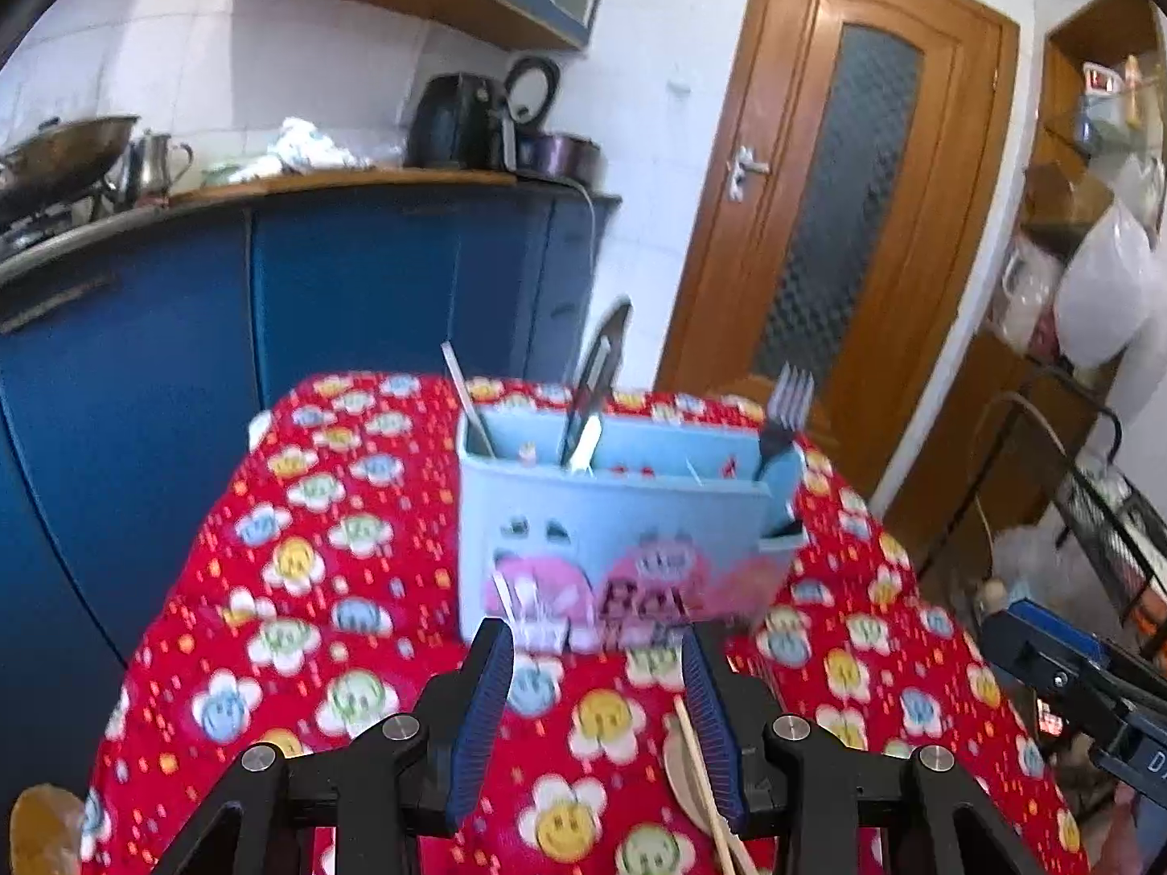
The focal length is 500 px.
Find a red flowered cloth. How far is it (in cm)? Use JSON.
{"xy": [306, 619], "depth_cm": 24.7}
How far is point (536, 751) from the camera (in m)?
0.209
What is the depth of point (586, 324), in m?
1.653
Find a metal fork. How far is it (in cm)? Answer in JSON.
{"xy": [794, 390], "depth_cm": 27.6}
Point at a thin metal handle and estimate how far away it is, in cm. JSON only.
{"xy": [744, 162], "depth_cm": 117.5}
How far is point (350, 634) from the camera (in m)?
0.237
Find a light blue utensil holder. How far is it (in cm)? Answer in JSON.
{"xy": [601, 557], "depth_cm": 23.2}
